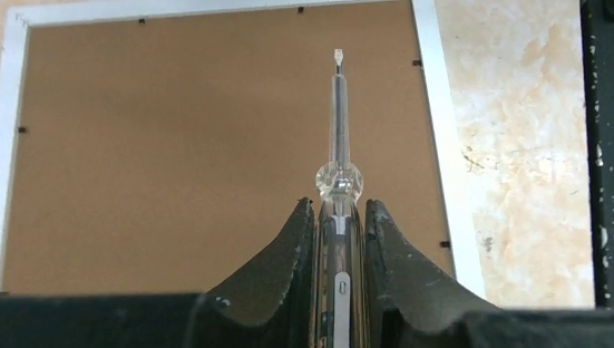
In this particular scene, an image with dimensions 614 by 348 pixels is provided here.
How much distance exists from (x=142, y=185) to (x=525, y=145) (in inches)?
11.64

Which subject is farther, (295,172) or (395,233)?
(295,172)

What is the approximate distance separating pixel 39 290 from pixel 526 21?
431 millimetres

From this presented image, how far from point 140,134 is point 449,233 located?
24.4 cm

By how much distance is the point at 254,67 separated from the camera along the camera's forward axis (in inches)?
15.38

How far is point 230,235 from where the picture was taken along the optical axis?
1.160 ft

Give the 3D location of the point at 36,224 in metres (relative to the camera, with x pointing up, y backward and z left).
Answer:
(-0.037, -0.367, 0.197)

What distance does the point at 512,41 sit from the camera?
0.390 m

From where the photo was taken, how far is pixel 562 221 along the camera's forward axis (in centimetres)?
35.0

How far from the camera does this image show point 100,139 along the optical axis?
383 millimetres

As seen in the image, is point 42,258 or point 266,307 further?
point 42,258

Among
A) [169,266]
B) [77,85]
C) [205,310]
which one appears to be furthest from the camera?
[77,85]

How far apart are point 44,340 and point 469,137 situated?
370 millimetres

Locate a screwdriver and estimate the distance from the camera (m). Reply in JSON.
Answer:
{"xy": [339, 179], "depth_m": 0.139}

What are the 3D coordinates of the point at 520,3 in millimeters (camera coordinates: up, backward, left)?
(148, -398, -186)

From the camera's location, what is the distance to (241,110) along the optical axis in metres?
0.380

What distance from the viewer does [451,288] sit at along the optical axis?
86 millimetres

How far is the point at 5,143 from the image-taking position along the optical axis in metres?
0.385
